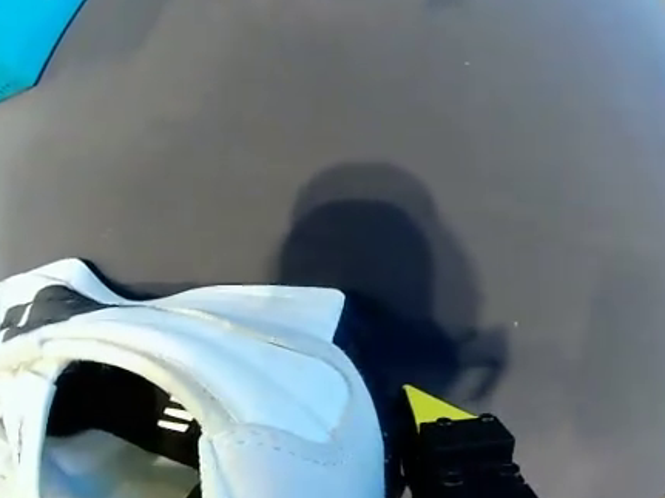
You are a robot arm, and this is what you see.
Camera-to-desk @ (381, 71) range? Roughly is fine. Tell me briefly.
From the lens, the desk @ (381, 71) is about 153 millimetres away.
what depth is the spot at pixel (278, 292) at
Roughly is fine. Use a full sentence.
The distance from the camera to the spot at pixel (278, 292) is 132 millimetres.
Looking at this photo, what's the depth of the spot at pixel (97, 204)? Roughly is fine. Use a full sentence.
Relative to the camera, the spot at pixel (97, 204) sits at a depth of 158 millimetres.
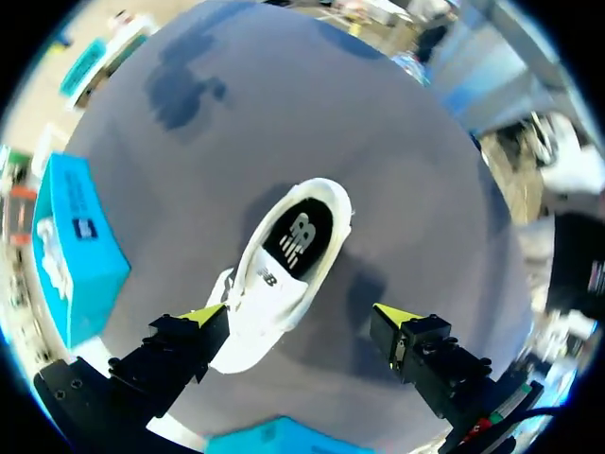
Camera-to-spot at pixel (397, 96) range? Roughly is fine. Use a full sentence.
From the lens, the spot at pixel (397, 96) is about 259 millimetres away.
what depth is the shoe @ (284, 273) at
Roughly is fine. Use a full sentence.
The distance from the camera to the shoe @ (284, 273) is 166 millimetres.
Looking at this photo, what's the depth of the spot at pixel (183, 87)? Roughly is fine. Use a full sentence.
Relative to the camera, the spot at pixel (183, 87) sits at a depth of 262 millimetres.
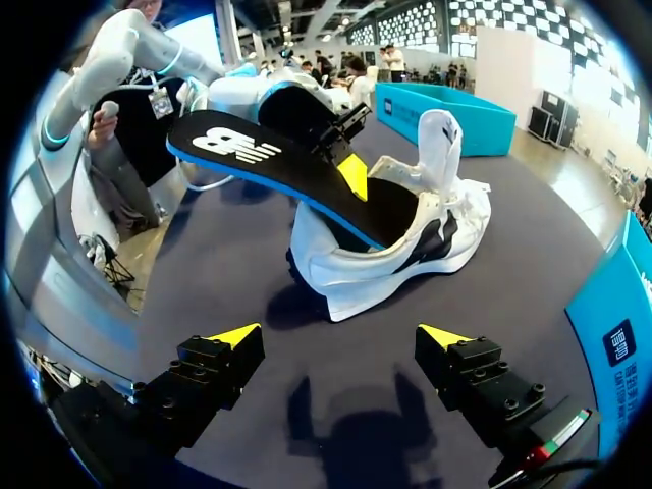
Camera-to-shoe @ (408, 250) range? Roughly is fine. Tell me briefly.
From the lens, the shoe @ (408, 250) is about 183 millimetres away.
what depth is the spot at pixel (478, 372) at
Roughly is fine. Use a full sentence.
The distance from the camera to the spot at pixel (478, 372) is 60 millimetres.
Looking at this photo, what's the depth of the spot at pixel (246, 243)? Roughly is fine. Use a full sentence.
Relative to the camera, the spot at pixel (246, 243) sits at a depth of 312 millimetres.
